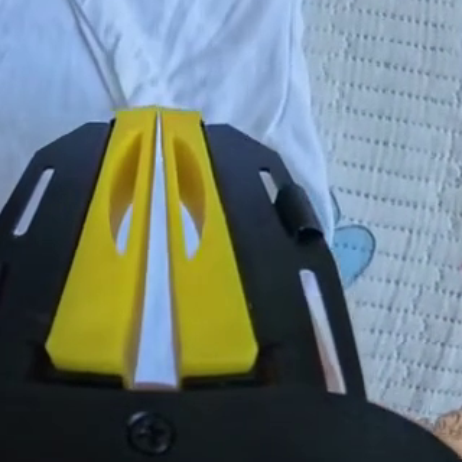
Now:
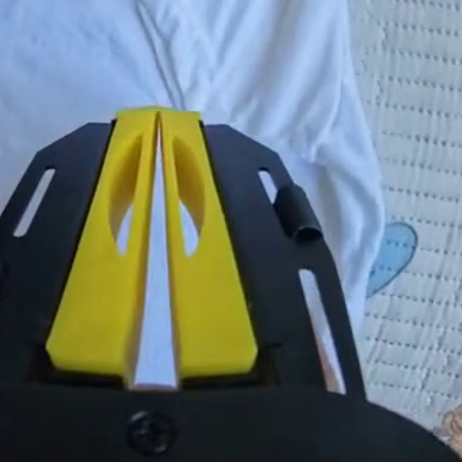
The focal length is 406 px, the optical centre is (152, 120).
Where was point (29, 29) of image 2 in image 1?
[2, 21]
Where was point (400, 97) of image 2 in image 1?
[360, 102]
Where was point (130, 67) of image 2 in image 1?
[98, 61]
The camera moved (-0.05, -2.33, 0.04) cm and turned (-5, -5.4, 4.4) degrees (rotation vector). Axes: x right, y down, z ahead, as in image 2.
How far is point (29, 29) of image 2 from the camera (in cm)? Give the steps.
Same point in image 1: (2, 21)
Lens distortion: too large to triangulate
Estimated depth ≈ 27.6 cm
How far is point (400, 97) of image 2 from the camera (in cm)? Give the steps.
Same point in image 1: (360, 102)
Lens distortion: too large to triangulate
Estimated depth ≈ 18.4 cm
